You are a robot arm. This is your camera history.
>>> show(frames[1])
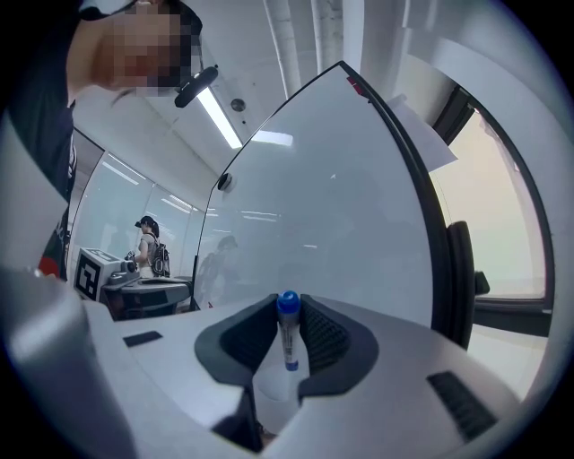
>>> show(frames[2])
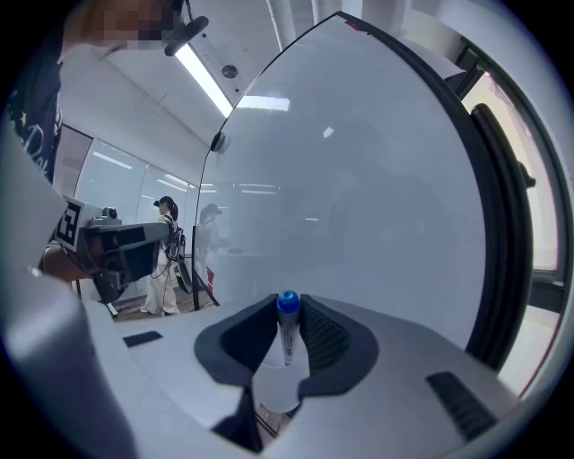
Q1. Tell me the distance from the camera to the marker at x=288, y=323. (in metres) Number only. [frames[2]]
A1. 0.10

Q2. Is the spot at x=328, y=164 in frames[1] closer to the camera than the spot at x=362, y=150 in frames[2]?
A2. no

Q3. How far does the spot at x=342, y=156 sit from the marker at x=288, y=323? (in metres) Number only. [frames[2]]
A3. 0.17

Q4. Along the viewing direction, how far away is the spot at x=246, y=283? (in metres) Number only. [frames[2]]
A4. 0.27

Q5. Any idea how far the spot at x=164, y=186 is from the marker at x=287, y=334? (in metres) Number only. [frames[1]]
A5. 3.22

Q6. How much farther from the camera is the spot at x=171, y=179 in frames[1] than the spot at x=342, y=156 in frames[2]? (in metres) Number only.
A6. 2.02

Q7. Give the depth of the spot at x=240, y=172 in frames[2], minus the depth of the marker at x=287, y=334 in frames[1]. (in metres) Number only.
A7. 0.24

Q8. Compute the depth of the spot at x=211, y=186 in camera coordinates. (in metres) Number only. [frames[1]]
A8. 3.22

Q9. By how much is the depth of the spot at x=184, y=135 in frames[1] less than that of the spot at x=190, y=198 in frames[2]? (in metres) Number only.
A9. 0.73

